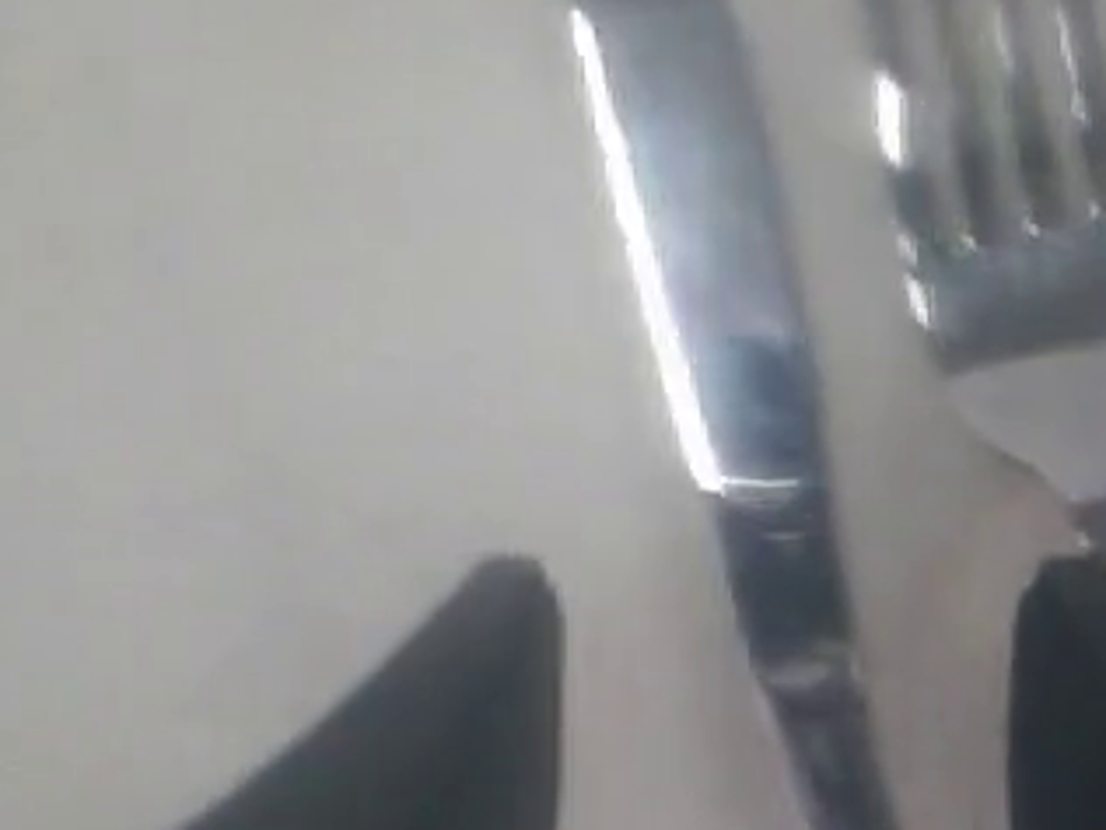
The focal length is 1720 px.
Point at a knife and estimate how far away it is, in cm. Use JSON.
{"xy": [680, 201], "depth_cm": 19.7}
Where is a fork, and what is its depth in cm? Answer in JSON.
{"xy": [1002, 127], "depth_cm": 19.3}
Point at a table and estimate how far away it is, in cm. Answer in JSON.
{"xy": [103, 26], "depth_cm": 20.5}
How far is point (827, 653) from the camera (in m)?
0.193
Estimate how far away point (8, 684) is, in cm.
20.3
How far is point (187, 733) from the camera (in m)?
0.201
